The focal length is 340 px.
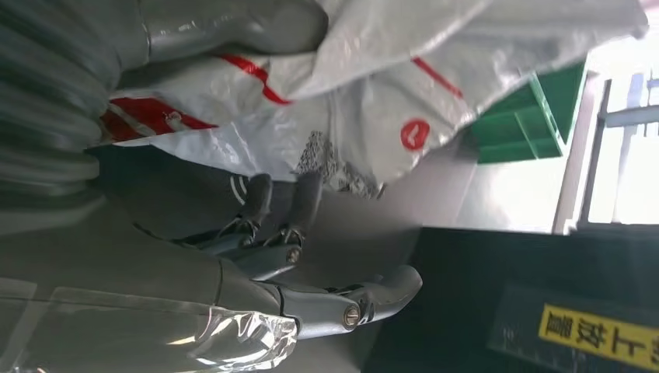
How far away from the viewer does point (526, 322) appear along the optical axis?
19.0 centimetres

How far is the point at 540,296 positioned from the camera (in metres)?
0.193

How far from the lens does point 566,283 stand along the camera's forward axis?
188 millimetres

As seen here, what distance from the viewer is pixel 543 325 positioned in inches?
7.23

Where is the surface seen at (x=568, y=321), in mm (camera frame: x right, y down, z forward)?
(128, 70, 177)

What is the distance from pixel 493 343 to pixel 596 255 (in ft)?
0.251

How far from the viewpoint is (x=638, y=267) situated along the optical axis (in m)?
0.170

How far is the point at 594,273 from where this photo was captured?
0.595 feet

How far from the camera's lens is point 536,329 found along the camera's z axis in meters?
0.185

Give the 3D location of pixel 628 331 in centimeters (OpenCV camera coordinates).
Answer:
(14.4, 6.7, 15.9)

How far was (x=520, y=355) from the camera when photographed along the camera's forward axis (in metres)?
0.183

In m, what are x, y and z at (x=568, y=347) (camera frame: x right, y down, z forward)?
(0.124, 0.081, 0.171)

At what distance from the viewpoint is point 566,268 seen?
0.192m
